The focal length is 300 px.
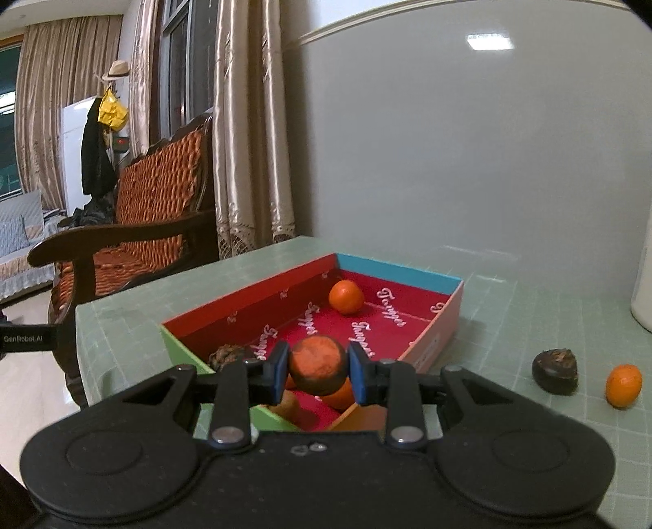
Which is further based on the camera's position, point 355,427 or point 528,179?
point 528,179

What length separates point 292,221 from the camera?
0.75 m

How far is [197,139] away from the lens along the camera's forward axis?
32.76 inches

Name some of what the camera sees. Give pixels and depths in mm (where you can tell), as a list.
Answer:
- dark brown fruit (226,356)
- small orange (622,385)
- shallow red-lined box (397,272): 328 mm
- round reddish-orange fruit (318,364): 114 mm
- white thermos (644,285)

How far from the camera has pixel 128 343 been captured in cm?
28.8

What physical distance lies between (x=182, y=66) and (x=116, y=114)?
27.74 inches

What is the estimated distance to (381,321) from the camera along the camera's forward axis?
32.3cm

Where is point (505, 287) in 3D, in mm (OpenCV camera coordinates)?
(277, 16, 388)

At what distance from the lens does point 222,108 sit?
66.2 centimetres

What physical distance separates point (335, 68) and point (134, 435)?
2.476ft

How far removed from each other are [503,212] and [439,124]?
19.7 centimetres

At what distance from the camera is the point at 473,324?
1.001 feet

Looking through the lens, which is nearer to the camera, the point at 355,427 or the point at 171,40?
the point at 355,427

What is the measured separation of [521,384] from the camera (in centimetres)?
20.4

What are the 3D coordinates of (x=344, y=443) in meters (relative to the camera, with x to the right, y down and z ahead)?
(0.006, 0.034, 0.055)

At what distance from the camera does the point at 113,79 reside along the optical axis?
5.277ft

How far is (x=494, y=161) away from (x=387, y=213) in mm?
251
